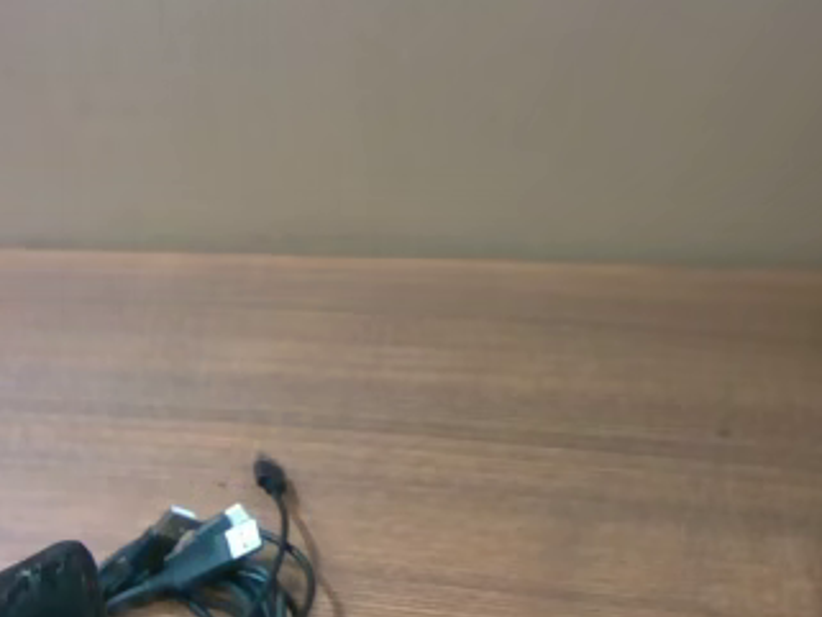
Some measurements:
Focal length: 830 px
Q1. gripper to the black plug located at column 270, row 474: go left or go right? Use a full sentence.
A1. The black plug located at column 270, row 474 is positioned to the gripper's left.

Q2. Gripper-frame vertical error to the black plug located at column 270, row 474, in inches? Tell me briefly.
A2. Move the gripper 7.0 in down.

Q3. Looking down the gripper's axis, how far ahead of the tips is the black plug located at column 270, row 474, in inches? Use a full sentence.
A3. Depth-wise, along the approach, the black plug located at column 270, row 474 lies in front of the fingers by 9.8 in.

